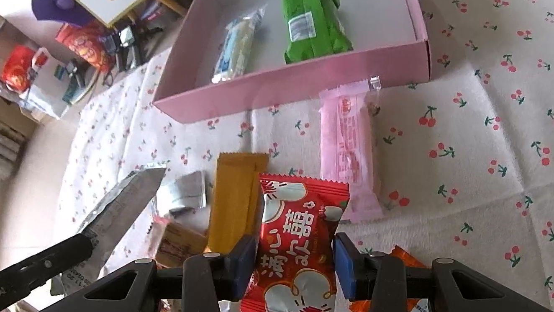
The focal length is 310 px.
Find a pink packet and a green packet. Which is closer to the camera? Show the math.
Pink packet: at (349, 149), depth ≈ 19.5 cm
Green packet: at (314, 24), depth ≈ 22.5 cm
Comparison: 19.5 < 22.5
Closer: pink packet
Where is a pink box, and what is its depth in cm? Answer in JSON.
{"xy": [295, 86], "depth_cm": 24.1}
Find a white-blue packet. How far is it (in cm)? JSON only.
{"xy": [238, 47], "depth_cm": 28.5}
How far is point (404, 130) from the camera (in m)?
0.21
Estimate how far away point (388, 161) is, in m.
0.21
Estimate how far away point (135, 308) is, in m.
0.06
